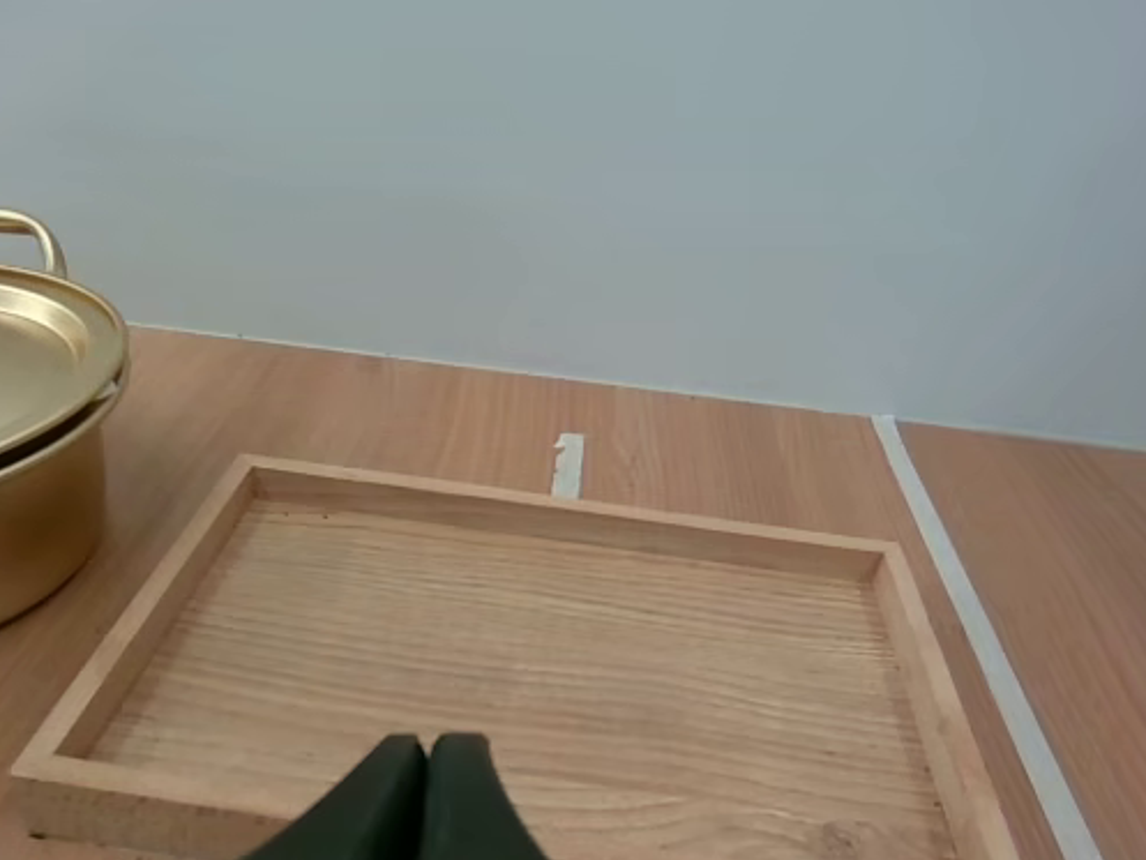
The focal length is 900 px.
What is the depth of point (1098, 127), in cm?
38.7
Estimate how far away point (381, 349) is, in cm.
48.6
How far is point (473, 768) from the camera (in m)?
0.11
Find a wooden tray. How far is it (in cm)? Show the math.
Location: (720, 708)
Opposite edges: (105, 642), (981, 767)
Apparent span = sqrt((981 - 105)^2 + (767 - 642)^2) = 885 px
True span ≈ 26.0 cm
Distance = focal length * true span / apparent span = 900 * 26.0 / 885 = 26.4 cm
